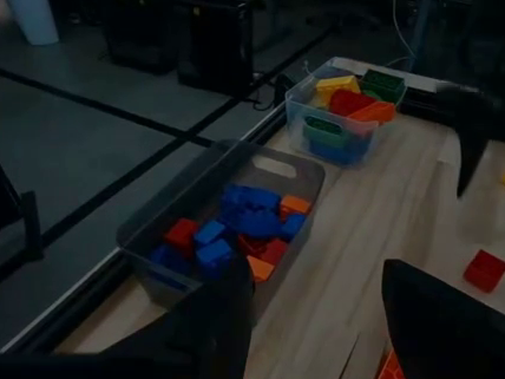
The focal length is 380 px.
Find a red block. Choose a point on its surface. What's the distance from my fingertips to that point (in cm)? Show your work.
Where the fingertips would meet: pixel (323, 280), depth ≈ 11.0 cm
Red block: pixel (486, 269), depth ≈ 39.6 cm
Ahead = object depth − fingertip depth = 39.6 − 11.0 = 28.6 cm
Right of the fingertips ≈ 19.7 cm
Down from the fingertips ≈ 3.9 cm
Distance = √(ahead² + right² + down²) = √(28.6² + 19.7² + 3.9²) = 34.9 cm
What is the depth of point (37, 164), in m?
1.88
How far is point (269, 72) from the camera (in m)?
2.80
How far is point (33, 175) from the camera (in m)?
1.82
